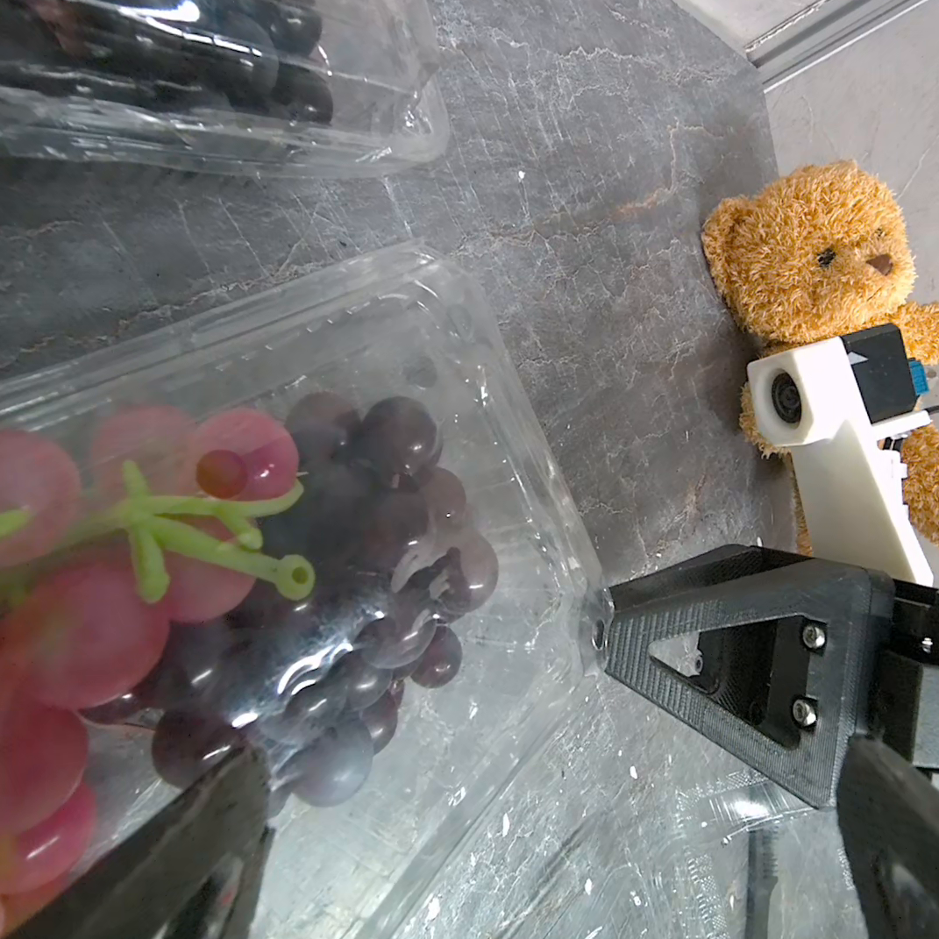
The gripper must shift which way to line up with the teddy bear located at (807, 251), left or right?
Right
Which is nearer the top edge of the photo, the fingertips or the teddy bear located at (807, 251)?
The teddy bear located at (807, 251)
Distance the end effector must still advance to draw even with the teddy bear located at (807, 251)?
333 millimeters
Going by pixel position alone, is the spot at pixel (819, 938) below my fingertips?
Yes
